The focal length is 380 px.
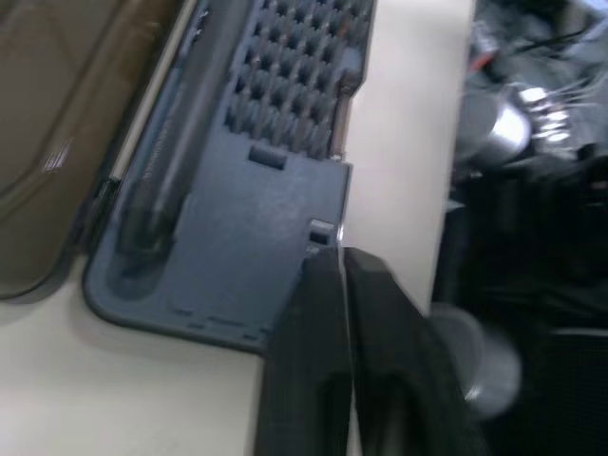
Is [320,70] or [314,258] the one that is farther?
[320,70]

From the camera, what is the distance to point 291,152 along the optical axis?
12.8 centimetres

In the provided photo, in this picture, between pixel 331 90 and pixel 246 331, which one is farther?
pixel 331 90

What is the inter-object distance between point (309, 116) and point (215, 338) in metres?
0.082

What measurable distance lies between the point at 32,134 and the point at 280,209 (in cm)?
9.1

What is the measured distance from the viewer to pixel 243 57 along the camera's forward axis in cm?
13.5

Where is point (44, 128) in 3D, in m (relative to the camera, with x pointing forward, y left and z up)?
(0.130, 0.091, 0.035)

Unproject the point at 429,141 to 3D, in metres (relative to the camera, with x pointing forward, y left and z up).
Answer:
(0.189, -0.064, 0.045)

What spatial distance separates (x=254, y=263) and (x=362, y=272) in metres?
0.043

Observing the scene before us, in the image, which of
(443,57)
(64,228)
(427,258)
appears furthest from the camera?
(443,57)

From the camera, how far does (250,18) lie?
0.139 m

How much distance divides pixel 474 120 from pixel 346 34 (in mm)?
267

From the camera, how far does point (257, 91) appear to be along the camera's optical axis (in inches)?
5.22

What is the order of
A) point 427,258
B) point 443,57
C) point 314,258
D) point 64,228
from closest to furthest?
point 314,258 < point 64,228 < point 427,258 < point 443,57

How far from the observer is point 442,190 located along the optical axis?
181 millimetres

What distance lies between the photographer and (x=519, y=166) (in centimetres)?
31.0

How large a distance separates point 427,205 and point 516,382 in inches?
7.58

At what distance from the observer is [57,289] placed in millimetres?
120

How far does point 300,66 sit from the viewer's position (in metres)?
0.138

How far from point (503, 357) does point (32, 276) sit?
0.986 ft

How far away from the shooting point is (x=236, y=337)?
0.343 ft

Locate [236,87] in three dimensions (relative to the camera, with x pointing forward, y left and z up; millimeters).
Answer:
(132, 24, 50)

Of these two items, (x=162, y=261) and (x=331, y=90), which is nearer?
(x=162, y=261)
